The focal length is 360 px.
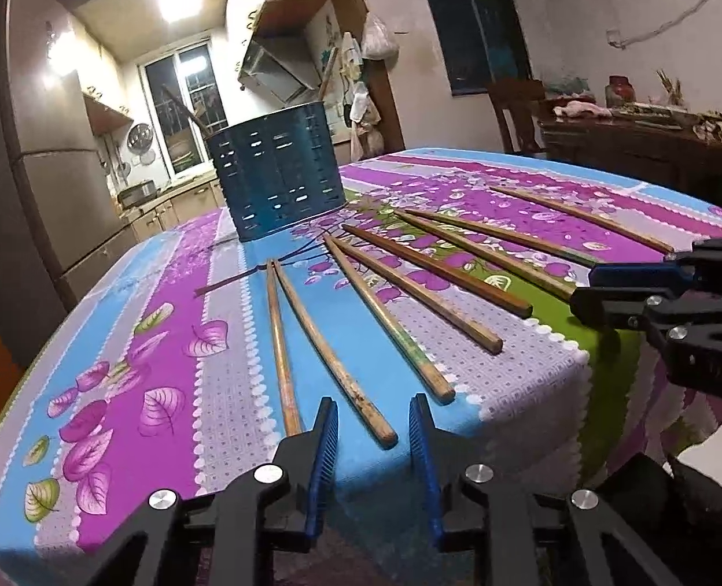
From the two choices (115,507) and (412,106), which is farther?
(412,106)

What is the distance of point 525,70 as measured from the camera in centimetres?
190.6

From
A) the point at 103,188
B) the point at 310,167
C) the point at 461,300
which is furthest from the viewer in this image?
the point at 103,188

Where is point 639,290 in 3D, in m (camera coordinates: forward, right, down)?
(0.120, 0.120, -0.003)

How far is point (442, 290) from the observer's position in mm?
211

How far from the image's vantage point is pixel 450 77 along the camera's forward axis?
1.638 meters

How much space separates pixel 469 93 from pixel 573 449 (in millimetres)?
2009

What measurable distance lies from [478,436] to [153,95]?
3.979 m

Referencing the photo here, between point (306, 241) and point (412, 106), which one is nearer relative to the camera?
point (306, 241)

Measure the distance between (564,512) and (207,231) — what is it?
2.018 feet

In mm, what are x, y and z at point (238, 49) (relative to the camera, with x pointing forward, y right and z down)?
(2235, -981, -1948)

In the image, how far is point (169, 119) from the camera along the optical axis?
2.928 metres

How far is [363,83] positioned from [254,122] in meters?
1.458

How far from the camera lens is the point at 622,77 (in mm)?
1348

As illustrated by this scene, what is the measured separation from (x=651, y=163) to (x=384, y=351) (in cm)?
105.8

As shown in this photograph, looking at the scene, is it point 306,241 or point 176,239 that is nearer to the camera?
point 306,241

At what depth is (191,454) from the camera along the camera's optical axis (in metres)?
0.137

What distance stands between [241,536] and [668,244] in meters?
0.292

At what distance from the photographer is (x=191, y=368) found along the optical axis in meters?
0.201

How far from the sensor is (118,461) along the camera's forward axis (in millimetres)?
139

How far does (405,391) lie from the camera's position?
146 millimetres

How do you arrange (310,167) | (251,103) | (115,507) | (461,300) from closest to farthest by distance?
(115,507) → (461,300) → (310,167) → (251,103)

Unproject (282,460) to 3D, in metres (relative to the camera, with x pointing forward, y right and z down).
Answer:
(0.085, -0.021, 0.044)
